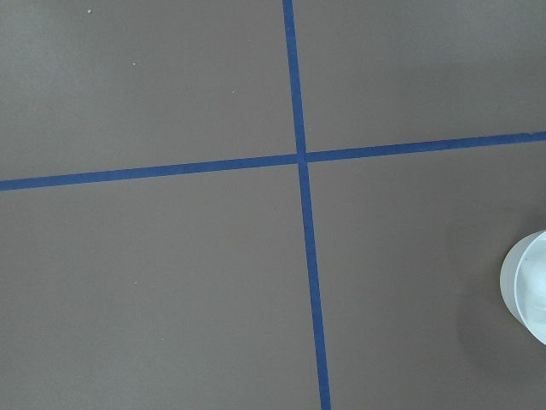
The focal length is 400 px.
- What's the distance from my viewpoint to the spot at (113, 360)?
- Roughly 38.7 cm.
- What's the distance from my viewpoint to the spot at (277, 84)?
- Roughly 39.7 cm.
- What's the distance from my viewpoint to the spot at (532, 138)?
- Roughly 39.8 cm.
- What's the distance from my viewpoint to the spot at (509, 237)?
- Roughly 39.5 cm.
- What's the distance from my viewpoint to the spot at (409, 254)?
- Roughly 39.4 cm.
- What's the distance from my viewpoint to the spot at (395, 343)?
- Roughly 39.1 cm.
